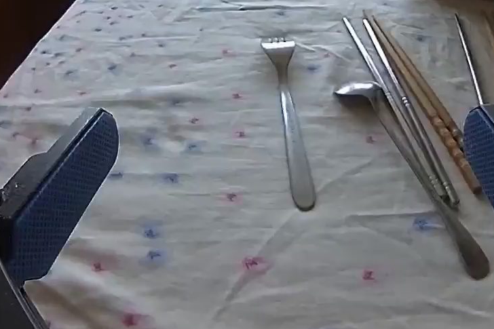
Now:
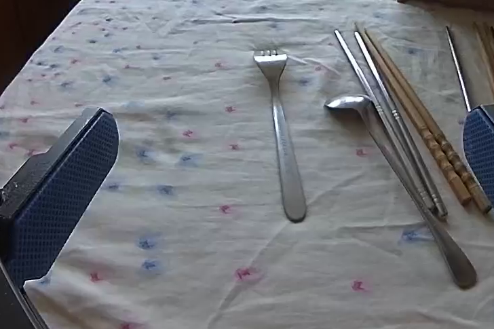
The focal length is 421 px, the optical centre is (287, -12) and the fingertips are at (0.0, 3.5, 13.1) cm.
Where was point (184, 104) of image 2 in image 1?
[190, 91]
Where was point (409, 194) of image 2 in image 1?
[420, 182]
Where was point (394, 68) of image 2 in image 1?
[403, 55]
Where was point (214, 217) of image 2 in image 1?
[219, 205]
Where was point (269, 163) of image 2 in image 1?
[275, 150]
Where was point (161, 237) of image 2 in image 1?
[164, 225]
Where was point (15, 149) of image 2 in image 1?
[18, 138]
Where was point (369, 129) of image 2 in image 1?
[379, 116]
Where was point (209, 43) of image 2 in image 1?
[214, 30]
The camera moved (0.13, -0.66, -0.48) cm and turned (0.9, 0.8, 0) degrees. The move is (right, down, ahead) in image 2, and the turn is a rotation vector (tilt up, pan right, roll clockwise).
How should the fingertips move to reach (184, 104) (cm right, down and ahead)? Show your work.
In image 1: (190, 91)
Lens distortion: small
Corrected for the turn = (190, 91) rotated by (-0.9, -0.8, 0) degrees = (183, 98)
Shift in y = 98 - 104 = -6 px, too small to triangulate
Depth ≈ 30.6 cm
Right of the camera ≈ -7.8 cm
Down from the camera ≈ 8.9 cm
From the fingertips = (right, down, depth) - fingertips = (-7.8, 8.9, 30.6) - (0.0, 3.5, 13.1) = (-7.8, 5.4, 17.5) cm
If I closed now, would that point be between the fingertips? no
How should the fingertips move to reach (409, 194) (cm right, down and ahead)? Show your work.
In image 1: (420, 182)
Lens distortion: too large to triangulate
Depth ≈ 22.4 cm
Right of the camera ≈ 7.4 cm
Down from the camera ≈ 12.4 cm
From the fingertips = (right, down, depth) - fingertips = (7.4, 12.4, 22.4) - (0.0, 3.5, 13.1) = (7.4, 8.9, 9.3) cm
If I closed now, would that point be between the fingertips? no
